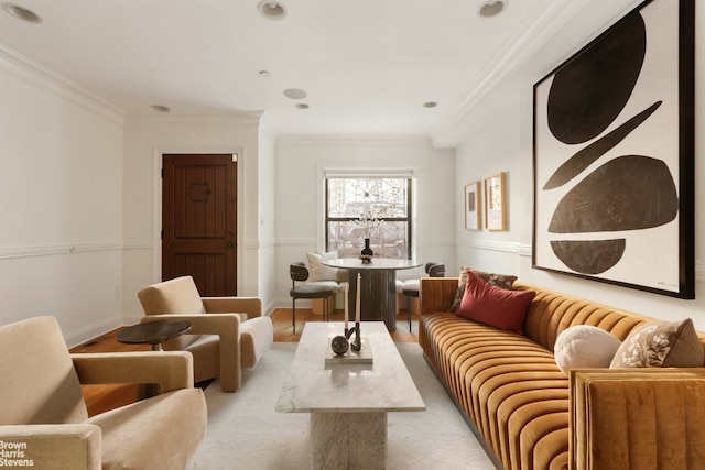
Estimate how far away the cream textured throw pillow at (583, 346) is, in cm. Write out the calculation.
Edge pixels: (553, 347), (619, 347)
True size ≈ 30.7 cm
Size in pixels = 619 - 553 = 66 px
Focal length ≈ 340 px
Depth = focal length · true size / size in pixels = 340 · 30.7 / 66 = 158.2 cm
